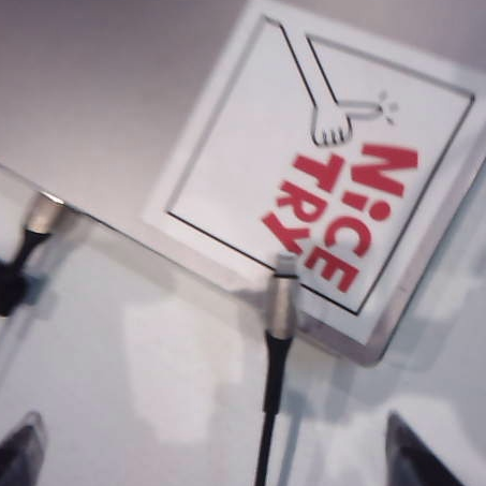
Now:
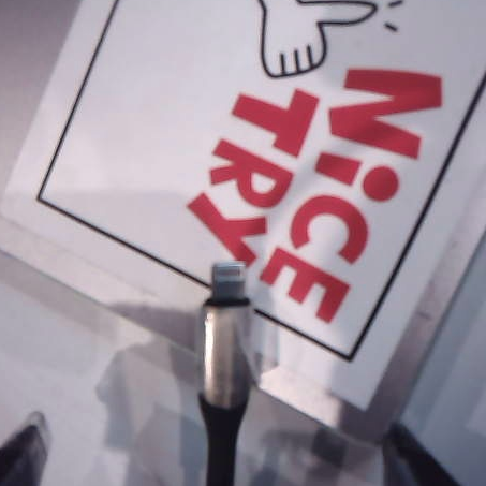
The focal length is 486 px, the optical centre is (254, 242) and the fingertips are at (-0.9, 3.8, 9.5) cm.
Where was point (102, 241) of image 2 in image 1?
[205, 238]
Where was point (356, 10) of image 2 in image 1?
[369, 108]
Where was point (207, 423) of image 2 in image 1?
[268, 348]
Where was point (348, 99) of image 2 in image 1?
[362, 160]
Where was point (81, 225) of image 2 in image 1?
[192, 228]
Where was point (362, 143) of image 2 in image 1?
[370, 186]
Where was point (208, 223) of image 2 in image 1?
[273, 230]
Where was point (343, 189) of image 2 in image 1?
[357, 213]
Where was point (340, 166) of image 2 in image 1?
[356, 199]
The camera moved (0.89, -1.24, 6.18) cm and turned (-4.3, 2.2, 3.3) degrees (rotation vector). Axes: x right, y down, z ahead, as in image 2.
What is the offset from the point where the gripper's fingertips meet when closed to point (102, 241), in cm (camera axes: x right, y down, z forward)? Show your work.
In image 1: (205, 238)
Lens distortion: small
With the camera's turn undone = (205, 238) rotated by (4.3, -2.2, -3.3) degrees = (185, 205)
Shift in x = 185 − 102 = 83 px
Pixels from centre = 185 − 254 = -69 px
Depth = (focal length × move right − pixels from centre × move ahead) / shift = (486 × 0.89 − (-69) × 6.18) / 83 = (432.54 − (-426.42)) / 83 = 858.96 / 83 = 10.3 cm
Right of the camera = (x − centre x) × depth / focal length = (102 − 254) × 10.3 / 486 = -3.2 cm
Down from the camera = (y − centre y) × depth / focal length = (241 − 242) × 10.3 / 486 = 0.0 cm
From the fingertips = (right, down, depth) − fingertips = (-3.2, 0.0, 10.3) − (-0.9, 3.8, 9.5) = (-2.3, -3.8, 0.8) cm
Between the fingers? no
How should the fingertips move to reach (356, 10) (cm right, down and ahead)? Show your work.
In image 1: (369, 108)
Lens distortion: small
With the camera's turn undone = (369, 108) rotated by (4.3, -2.2, -3.3) degrees = (343, 63)
Shift in y = 63 − 10 = 53 px
Pixels from centre = 63 − 242 = -179 px
Depth = (focal length × move down − pixels from centre × move ahead) / shift = (486 × (-1.24) − (-179) × 6.18) / 53 = (-602.64 − (-1106.22)) / 53 = 503.58 / 53 = 9.5 cm
Right of the camera = (x − centre x) × depth / focal length = (356 − 254) × 9.5 / 486 = 2.0 cm
Down from the camera = (y − centre y) × depth / focal length = (10 − 242) × 9.5 / 486 = -4.5 cm
From the fingertips = (right, down, depth) − fingertips = (2.0, -4.5, 9.5) − (-0.9, 3.8, 9.5) = (2.9, -8.3, 0.0) cm
Between the fingers? no
